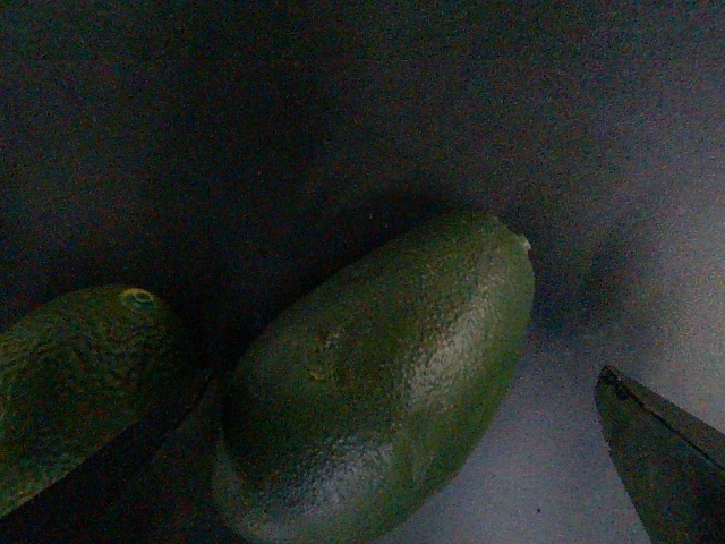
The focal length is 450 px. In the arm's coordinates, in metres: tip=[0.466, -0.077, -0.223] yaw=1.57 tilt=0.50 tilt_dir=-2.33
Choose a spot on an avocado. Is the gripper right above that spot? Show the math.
Avocado: at (375, 397)
Spot straight below the gripper: (398, 378)
Error right in the picture ≈ 0.001 m
Error up in the picture ≈ 0.003 m
Picture right, in the arm's axes = (cos(yaw), sin(yaw)) = (cos(1.57), sin(1.57)) = (0.001, 1.000)
Picture up, in the arm's axes = (-sin(yaw), cos(yaw)) = (-1.000, 0.001)
Move = error right * picture right + error up * picture up = 0.001 * (0.001, 1.000) + 0.003 * (-1.000, 0.001) = (-0.003, 0.001) m
New position = tip + move = (0.466, -0.077) + (-0.003, 0.001) = (0.463, -0.076) m
Length of the move = sqrt((-0.003)^2 + 0.001^2) = 0.003 m
Lined up (within 0.02 m)? 0.003 < 0.02, so yes
